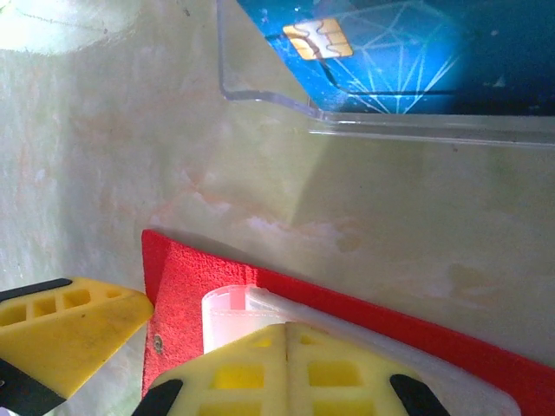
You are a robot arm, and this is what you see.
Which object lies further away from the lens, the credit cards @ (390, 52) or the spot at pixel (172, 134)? The spot at pixel (172, 134)
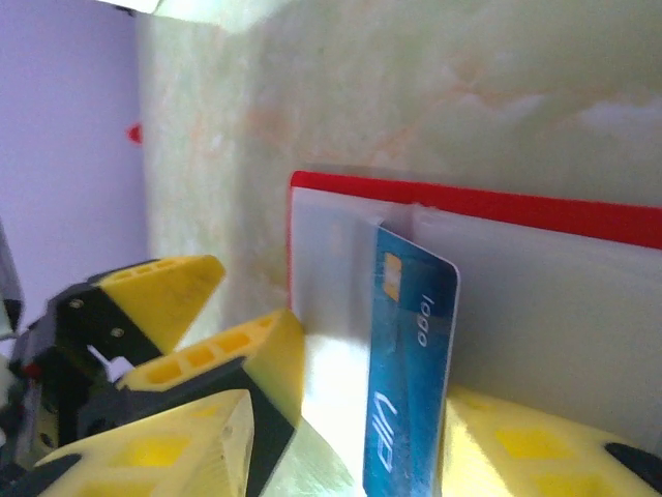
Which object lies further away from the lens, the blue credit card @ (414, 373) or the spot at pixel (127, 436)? The blue credit card @ (414, 373)
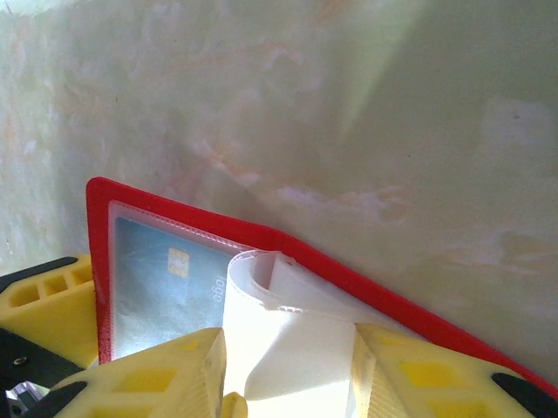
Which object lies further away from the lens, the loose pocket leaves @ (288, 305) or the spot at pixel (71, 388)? The loose pocket leaves @ (288, 305)
